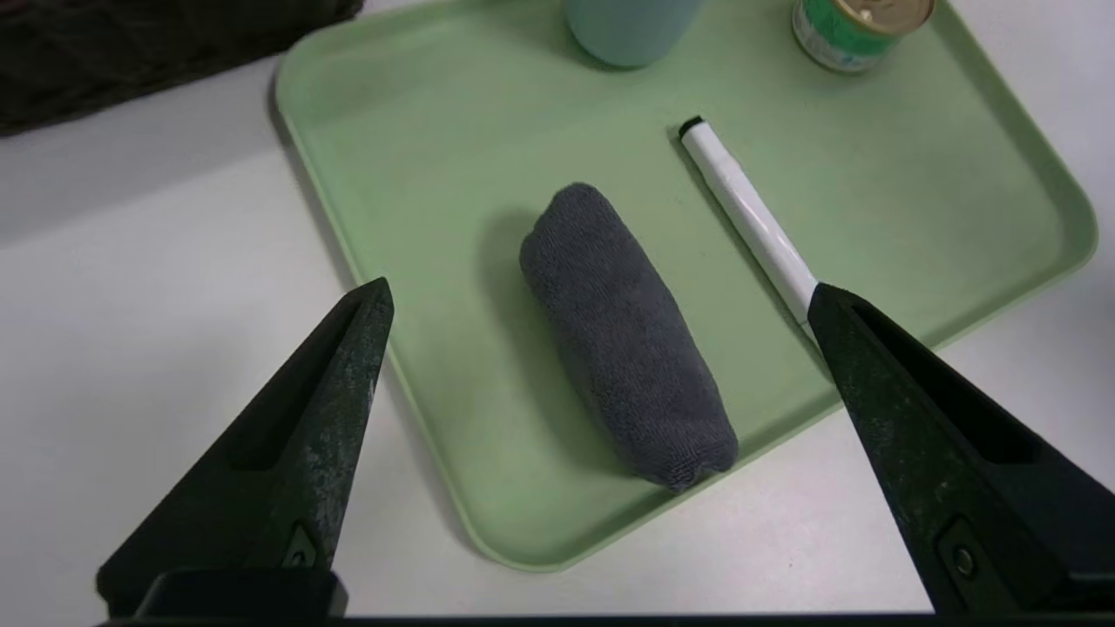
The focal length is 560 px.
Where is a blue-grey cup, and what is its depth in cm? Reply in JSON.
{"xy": [629, 31], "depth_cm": 27.3}
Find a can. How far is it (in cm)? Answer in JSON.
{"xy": [849, 31], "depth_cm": 29.7}
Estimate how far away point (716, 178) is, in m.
0.28
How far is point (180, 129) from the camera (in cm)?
25.6
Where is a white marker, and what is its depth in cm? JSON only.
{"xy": [721, 171], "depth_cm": 27.9}
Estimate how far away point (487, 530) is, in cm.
23.1
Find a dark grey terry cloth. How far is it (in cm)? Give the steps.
Position in the image: (637, 368)
Endpoints: (553, 198), (693, 483)
Apparent span = √((693 − 553)² + (483 − 198)²) = 318 px
Actual span ≈ 12.0 cm
Distance from the camera = focal length × actual span ÷ apparent span = 560 × 12.0 ÷ 318 = 21.1 cm
